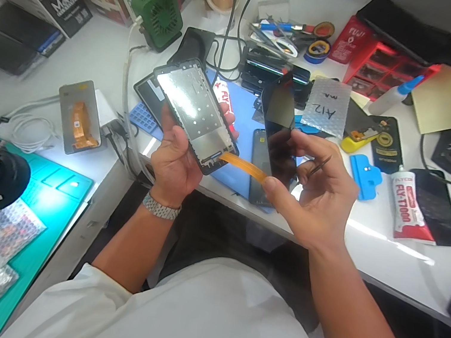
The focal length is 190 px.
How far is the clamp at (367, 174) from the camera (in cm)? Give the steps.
Edges: (362, 154), (372, 199)
Physical size ≈ 10.2 cm
Apparent size = √((372 − 362)² + (199 − 154)²) = 46 px
Distance from the camera = focal length × physical size ÷ apparent size = 190 × 10.2 ÷ 46 = 42.1 cm
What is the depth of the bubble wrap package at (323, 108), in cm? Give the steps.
Edges: (338, 81), (320, 131)
Physical size ≈ 12.1 cm
Apparent size = √((338 − 320)² + (131 − 81)²) = 53 px
Distance from the camera = focal length × physical size ÷ apparent size = 190 × 12.1 ÷ 53 = 43.4 cm
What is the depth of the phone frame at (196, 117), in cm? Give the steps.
Edges: (168, 64), (219, 168)
Physical size ≈ 17.5 cm
Apparent size = √((219 − 168)² + (168 − 64)²) = 116 px
Distance from the camera = focal length × physical size ÷ apparent size = 190 × 17.5 ÷ 116 = 28.7 cm
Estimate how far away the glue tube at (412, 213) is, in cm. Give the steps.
Edges: (398, 171), (419, 242)
Physical size ≈ 15.0 cm
Apparent size = √((419 − 398)² + (242 − 171)²) = 74 px
Distance from the camera = focal length × physical size ÷ apparent size = 190 × 15.0 ÷ 74 = 38.5 cm
